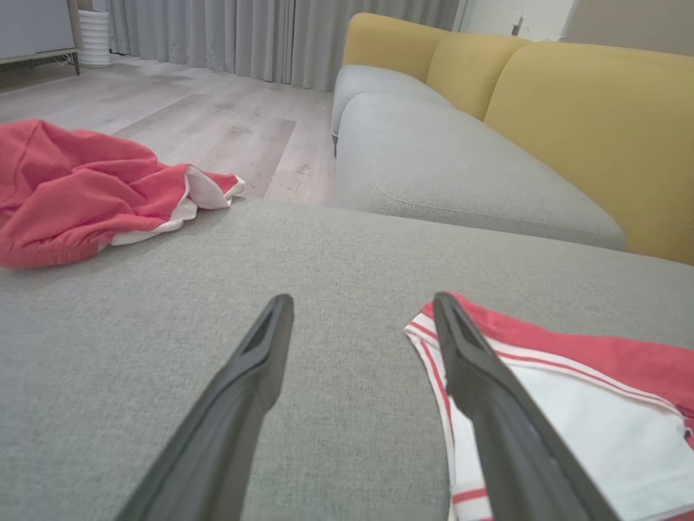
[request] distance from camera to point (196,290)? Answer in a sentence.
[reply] The range from the camera to point (196,290) is 10.5 inches.
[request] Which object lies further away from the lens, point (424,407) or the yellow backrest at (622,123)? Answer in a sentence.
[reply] Depth comparison of point (424,407) and the yellow backrest at (622,123): the farther is the yellow backrest at (622,123).
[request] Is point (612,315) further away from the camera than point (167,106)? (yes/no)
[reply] no
